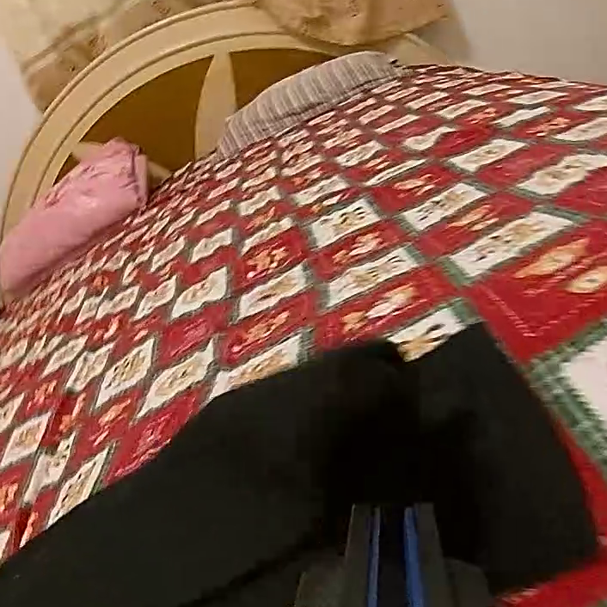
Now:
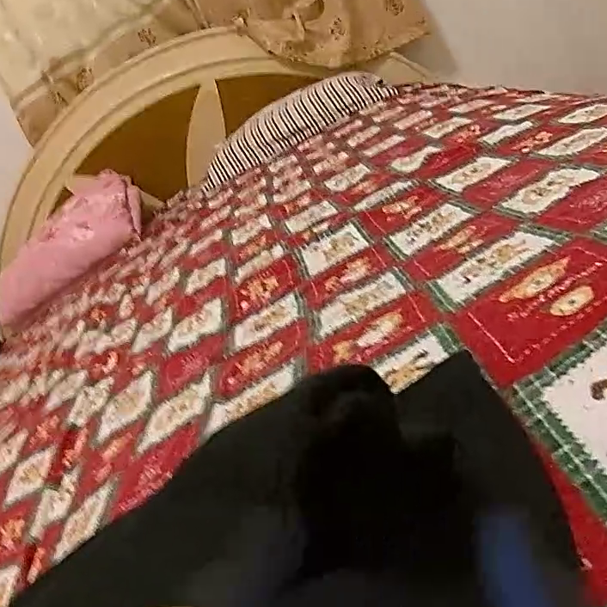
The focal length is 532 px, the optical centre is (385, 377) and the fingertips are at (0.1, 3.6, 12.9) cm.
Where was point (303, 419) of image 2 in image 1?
[321, 387]
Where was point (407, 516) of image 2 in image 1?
[424, 487]
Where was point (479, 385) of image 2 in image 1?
[495, 359]
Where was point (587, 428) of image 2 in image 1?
out of view
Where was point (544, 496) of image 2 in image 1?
[562, 472]
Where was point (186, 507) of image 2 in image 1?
[185, 474]
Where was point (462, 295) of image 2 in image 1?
[478, 270]
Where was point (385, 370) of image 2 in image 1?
[397, 341]
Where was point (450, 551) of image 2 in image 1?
[467, 524]
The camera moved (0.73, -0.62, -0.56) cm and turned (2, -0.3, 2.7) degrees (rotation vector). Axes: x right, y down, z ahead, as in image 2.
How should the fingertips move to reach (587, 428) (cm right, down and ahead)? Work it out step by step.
Match in image 1: out of view, so can't triangulate
Estimated depth ≈ 18.4 cm
Right of the camera ≈ 7.4 cm
Down from the camera ≈ 1.9 cm
Offset = (right, down, depth) − fingertips = (7.4, 1.9, 18.4) − (0.1, 3.6, 12.9) = (7.3, -1.7, 5.5) cm
Would the fingertips close on that exact spot? no
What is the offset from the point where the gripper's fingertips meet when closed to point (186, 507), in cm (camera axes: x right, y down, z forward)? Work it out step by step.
Match in image 1: (185, 474)
Lens distortion: too large to triangulate
Estimated depth ≈ 24.6 cm
Right of the camera ≈ -9.9 cm
Down from the camera ≈ 6.5 cm
Offset = (right, down, depth) − fingertips = (-9.9, 6.5, 24.6) − (0.1, 3.6, 12.9) = (-10.0, 2.9, 11.7) cm
Would the fingertips close on that exact spot? no
